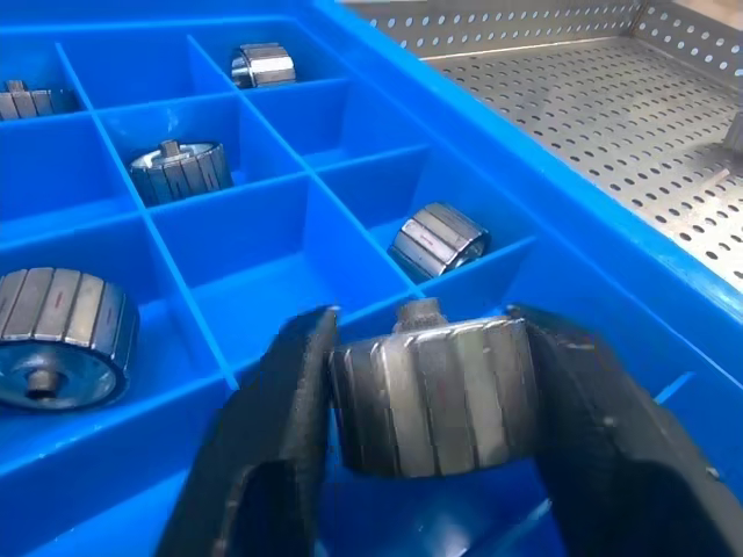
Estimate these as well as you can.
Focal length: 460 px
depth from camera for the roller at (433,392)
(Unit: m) It's 0.08 m away.
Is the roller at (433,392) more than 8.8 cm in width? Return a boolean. False
